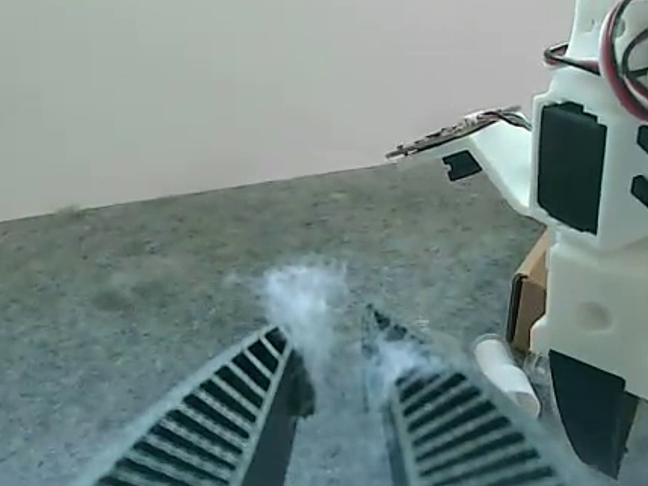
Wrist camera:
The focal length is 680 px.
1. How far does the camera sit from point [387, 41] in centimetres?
46.4
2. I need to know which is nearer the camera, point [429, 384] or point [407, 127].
point [429, 384]
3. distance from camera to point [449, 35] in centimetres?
47.2
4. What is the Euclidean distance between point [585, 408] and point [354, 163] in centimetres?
31.8
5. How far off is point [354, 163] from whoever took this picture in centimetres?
50.5
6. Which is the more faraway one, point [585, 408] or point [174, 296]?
point [174, 296]
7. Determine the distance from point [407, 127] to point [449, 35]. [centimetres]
7.1
